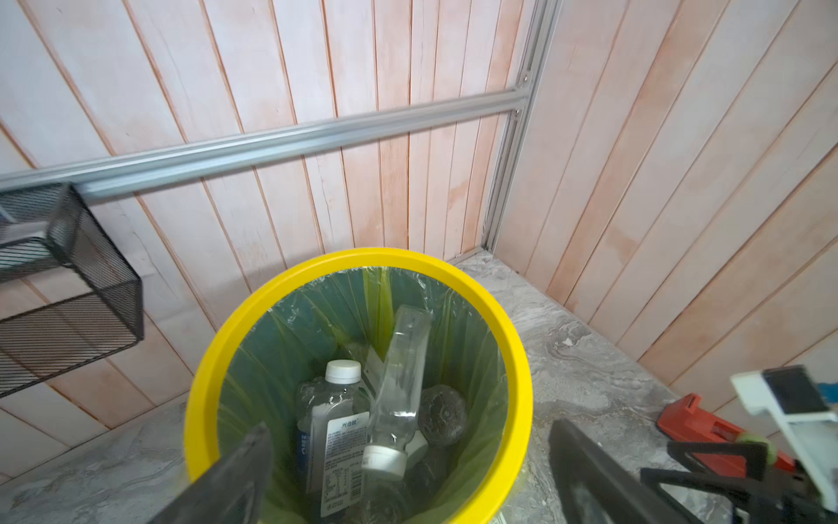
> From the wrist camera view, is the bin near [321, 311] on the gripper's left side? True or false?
True
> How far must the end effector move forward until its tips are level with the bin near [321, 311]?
23.3 centimetres
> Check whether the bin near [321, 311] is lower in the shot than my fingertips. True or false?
False
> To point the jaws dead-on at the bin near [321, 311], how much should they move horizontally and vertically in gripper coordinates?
10.3 centimetres to the left, 11.0 centimetres down
